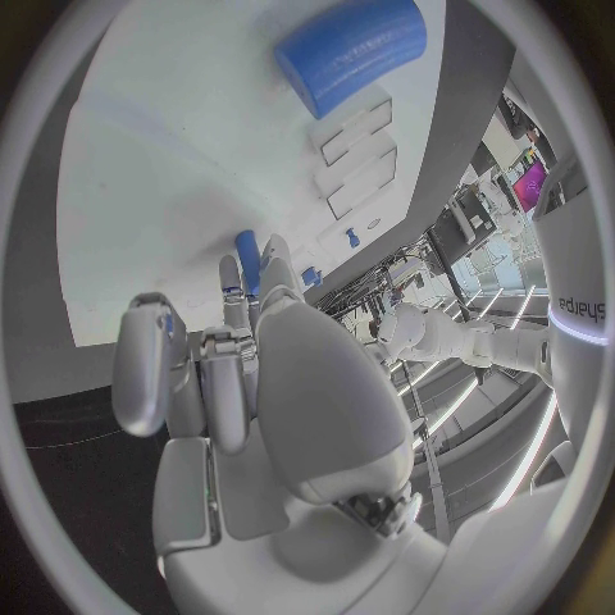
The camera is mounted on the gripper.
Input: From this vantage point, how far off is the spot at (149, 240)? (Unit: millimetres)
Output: 85 mm
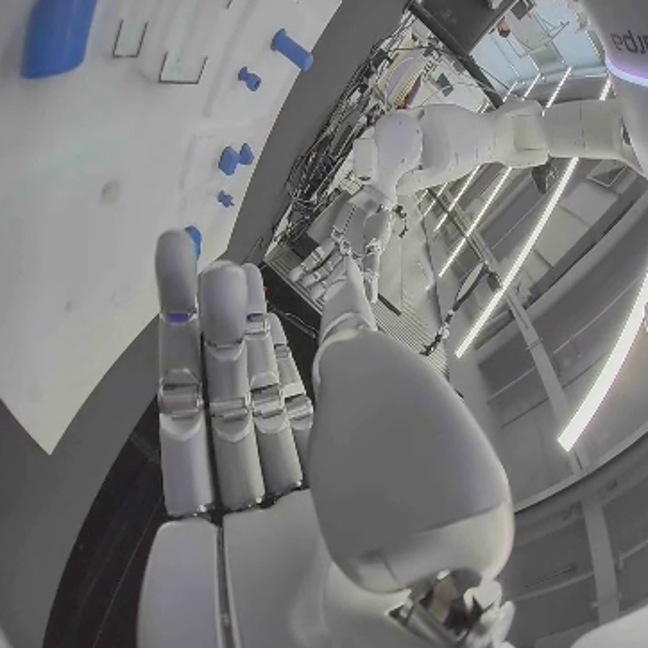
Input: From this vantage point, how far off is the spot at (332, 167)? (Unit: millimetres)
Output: 718 mm
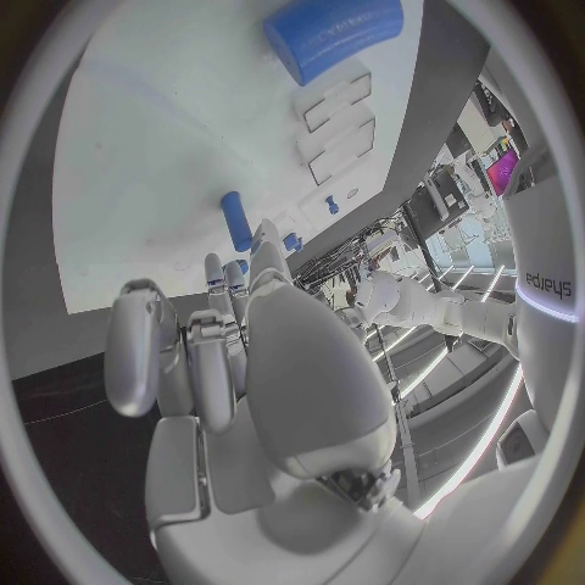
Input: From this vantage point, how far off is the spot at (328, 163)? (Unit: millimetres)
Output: 128 mm
